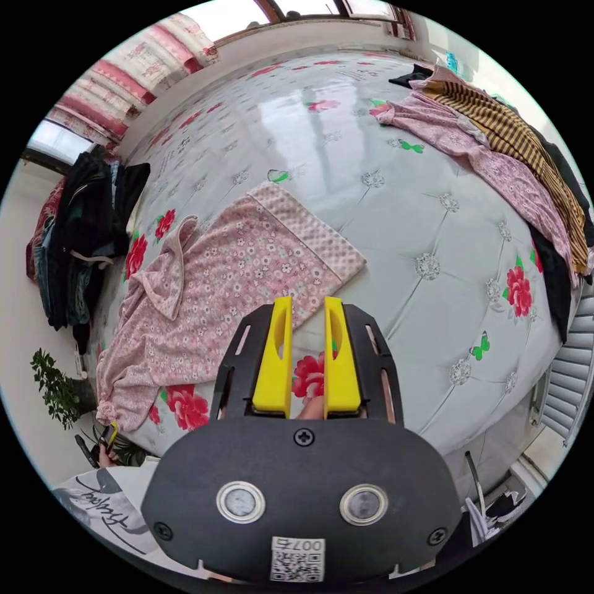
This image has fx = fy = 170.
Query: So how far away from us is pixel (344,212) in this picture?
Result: I'd estimate 21.5cm.
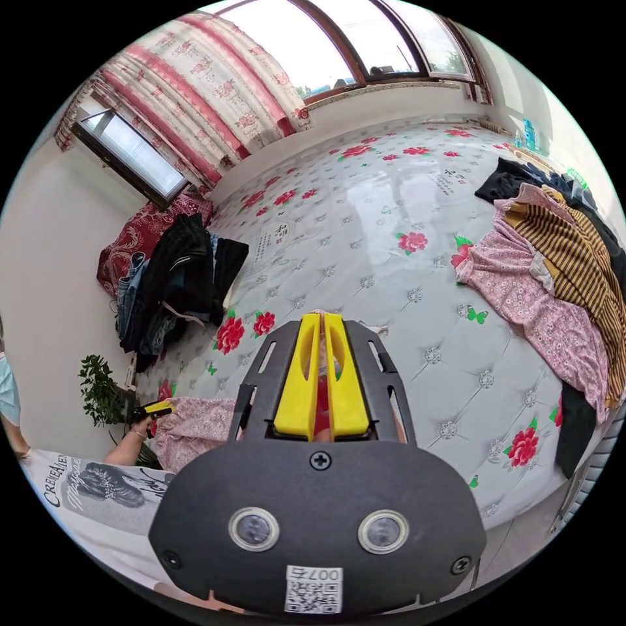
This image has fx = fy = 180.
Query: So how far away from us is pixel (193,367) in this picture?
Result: I'd estimate 66.5cm.
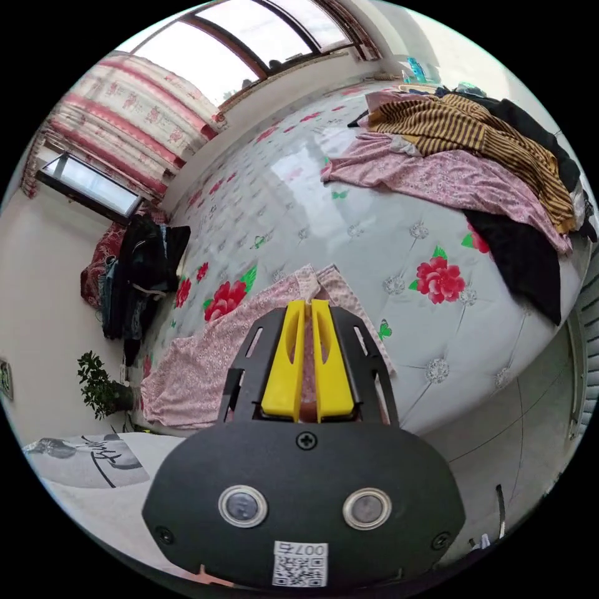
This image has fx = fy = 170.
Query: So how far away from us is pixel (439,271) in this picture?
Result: I'd estimate 23.5cm.
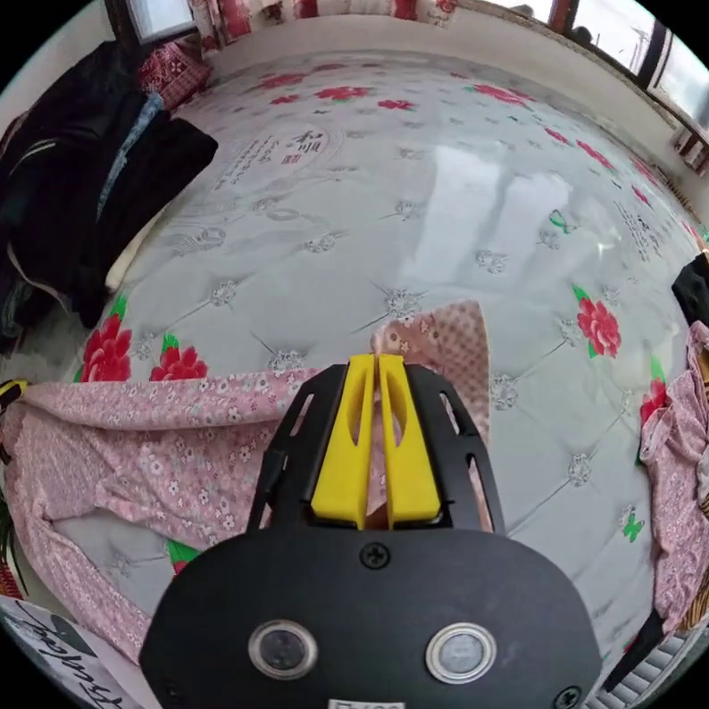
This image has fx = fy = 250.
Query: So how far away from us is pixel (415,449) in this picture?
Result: I'd estimate 7.2cm.
